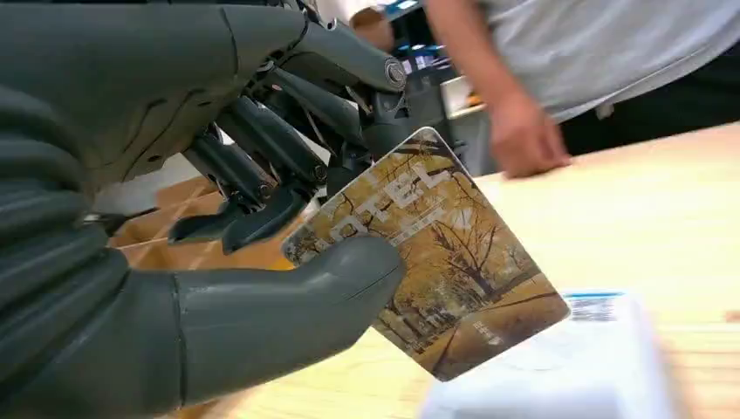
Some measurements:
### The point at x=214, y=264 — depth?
approx. 286 mm

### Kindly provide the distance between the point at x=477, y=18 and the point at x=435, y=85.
approx. 1023 mm

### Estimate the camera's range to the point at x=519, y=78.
approx. 509 mm

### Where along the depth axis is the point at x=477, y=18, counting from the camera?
approx. 506 mm

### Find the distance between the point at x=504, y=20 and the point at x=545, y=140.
approx. 170 mm

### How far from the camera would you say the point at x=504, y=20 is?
approx. 490 mm

